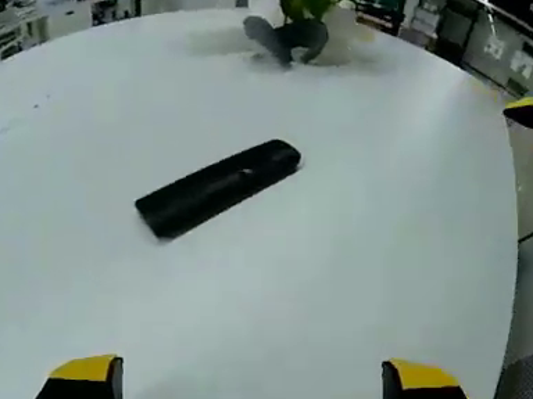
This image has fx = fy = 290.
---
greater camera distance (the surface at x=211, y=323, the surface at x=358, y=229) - the surface at x=358, y=229
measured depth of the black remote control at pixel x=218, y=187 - 221 mm
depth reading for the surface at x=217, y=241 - 201 mm
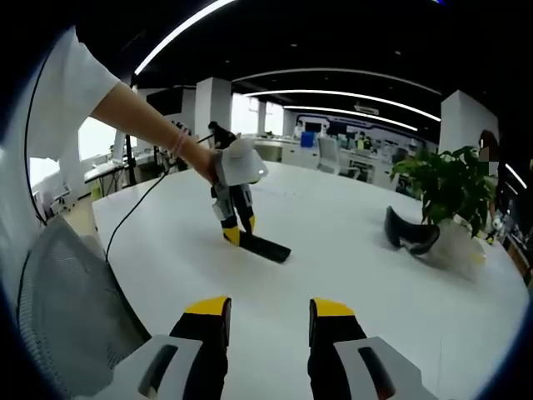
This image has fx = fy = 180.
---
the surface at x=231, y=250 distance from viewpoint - 343 mm
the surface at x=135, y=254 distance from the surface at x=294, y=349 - 350 mm
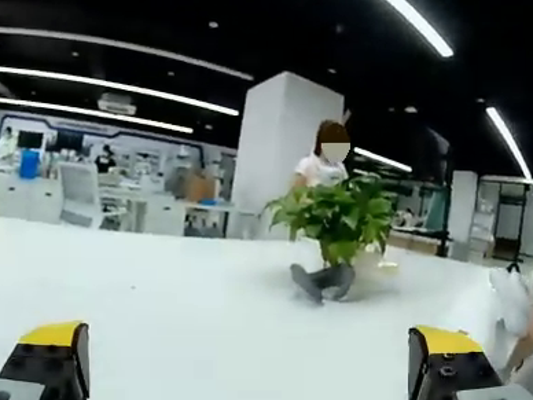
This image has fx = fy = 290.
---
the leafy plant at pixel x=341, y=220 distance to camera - 724 mm
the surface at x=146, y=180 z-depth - 3180 mm
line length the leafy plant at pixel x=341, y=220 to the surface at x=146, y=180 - 2937 mm
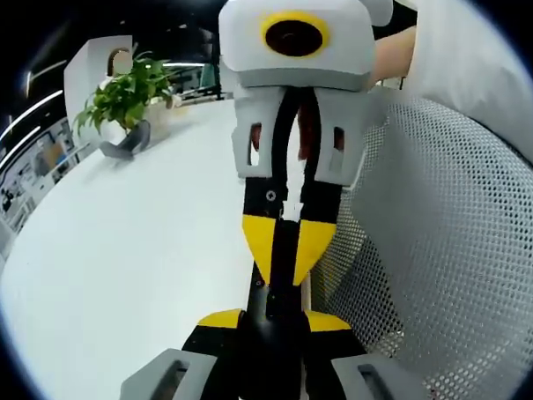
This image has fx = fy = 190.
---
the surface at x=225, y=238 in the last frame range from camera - 180 mm
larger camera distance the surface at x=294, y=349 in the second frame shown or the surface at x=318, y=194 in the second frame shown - the surface at x=318, y=194 in the second frame shown
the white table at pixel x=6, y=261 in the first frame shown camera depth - 154 mm
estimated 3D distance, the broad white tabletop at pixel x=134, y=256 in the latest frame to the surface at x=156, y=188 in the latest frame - 136 mm
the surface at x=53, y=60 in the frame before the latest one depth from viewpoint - 3033 mm
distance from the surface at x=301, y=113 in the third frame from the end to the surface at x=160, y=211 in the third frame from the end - 5746 mm
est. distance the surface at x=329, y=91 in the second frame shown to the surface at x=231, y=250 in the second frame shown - 4878 mm
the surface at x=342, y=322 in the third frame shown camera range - 549 mm
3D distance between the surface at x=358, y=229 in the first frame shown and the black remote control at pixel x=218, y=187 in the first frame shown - 116 mm
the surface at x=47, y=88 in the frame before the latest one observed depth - 3933 mm
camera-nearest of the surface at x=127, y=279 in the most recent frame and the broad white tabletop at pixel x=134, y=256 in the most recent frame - the surface at x=127, y=279 in the most recent frame
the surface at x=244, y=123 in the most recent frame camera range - 101 mm
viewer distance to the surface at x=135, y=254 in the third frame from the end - 291 mm
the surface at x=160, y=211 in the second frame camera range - 471 mm
